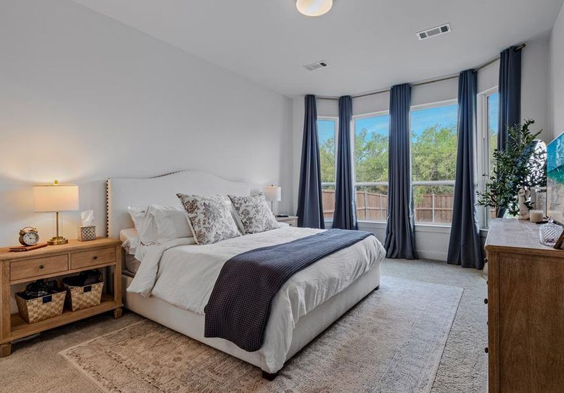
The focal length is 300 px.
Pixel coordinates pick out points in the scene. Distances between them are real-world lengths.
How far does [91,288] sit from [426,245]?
14.8ft

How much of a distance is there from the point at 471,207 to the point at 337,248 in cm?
275

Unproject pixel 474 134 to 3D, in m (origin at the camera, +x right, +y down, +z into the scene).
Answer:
(2.70, -0.87, 4.27)

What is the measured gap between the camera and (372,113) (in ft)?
17.2

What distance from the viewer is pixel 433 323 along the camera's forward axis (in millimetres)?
2548

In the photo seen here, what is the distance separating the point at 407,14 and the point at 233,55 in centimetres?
200

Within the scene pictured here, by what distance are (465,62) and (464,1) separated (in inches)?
60.8

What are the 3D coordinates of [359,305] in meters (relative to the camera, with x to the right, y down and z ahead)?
(0.74, 1.05, 2.93)

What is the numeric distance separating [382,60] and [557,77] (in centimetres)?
179

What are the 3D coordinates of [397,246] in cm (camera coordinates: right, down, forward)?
(185, 80, 489)

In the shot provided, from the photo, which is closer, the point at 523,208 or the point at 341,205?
the point at 523,208

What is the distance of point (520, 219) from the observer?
291 cm

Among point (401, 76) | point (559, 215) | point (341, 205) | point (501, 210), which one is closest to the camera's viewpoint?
point (559, 215)

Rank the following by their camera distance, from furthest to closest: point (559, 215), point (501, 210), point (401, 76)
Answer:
point (401, 76) → point (501, 210) → point (559, 215)

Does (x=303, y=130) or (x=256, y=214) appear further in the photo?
(x=303, y=130)

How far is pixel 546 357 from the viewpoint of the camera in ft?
4.18

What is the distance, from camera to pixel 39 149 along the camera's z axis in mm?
2507

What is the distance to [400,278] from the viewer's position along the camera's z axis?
3798 mm

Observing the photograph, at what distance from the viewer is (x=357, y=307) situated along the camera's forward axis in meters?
2.87

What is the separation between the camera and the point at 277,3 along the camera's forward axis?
106 inches

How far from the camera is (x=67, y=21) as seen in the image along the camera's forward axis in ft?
8.71

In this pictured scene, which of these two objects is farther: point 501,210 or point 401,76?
point 401,76

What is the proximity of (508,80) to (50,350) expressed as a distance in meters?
5.22
